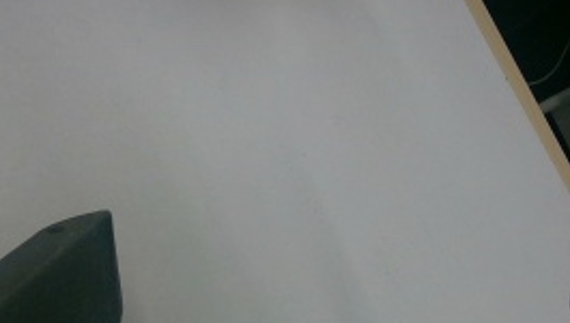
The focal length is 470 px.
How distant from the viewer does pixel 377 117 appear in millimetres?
250

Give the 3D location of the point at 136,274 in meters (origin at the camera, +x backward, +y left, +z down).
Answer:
(-0.144, 0.046, 0.035)

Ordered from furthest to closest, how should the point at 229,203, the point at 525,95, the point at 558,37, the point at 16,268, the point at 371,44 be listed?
the point at 558,37 > the point at 525,95 > the point at 371,44 > the point at 229,203 > the point at 16,268

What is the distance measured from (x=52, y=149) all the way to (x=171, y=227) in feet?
0.143

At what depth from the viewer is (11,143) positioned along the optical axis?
14.1cm

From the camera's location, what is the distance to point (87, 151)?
15.3cm

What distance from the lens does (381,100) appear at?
0.850 ft

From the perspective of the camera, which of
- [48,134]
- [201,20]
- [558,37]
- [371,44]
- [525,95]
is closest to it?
[48,134]

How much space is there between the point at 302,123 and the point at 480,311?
0.429 ft

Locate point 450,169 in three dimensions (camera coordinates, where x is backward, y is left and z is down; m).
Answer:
(-0.270, -0.097, 0.005)

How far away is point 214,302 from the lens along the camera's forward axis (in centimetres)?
15.4

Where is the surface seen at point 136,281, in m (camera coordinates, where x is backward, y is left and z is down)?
(-0.143, 0.046, 0.037)

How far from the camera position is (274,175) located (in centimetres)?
19.3

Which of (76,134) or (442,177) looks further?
(442,177)

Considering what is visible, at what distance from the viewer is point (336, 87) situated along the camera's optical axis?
24.2cm

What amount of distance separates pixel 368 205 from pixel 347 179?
1.6 centimetres

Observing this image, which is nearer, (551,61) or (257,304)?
(257,304)

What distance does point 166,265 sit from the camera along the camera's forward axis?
0.151m

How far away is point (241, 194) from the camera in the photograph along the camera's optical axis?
0.179 metres

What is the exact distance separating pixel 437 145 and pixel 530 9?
1440 millimetres

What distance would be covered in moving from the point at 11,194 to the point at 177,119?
6.3 centimetres

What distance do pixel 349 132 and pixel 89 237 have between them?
6.61 inches

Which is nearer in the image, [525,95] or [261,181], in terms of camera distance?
[261,181]
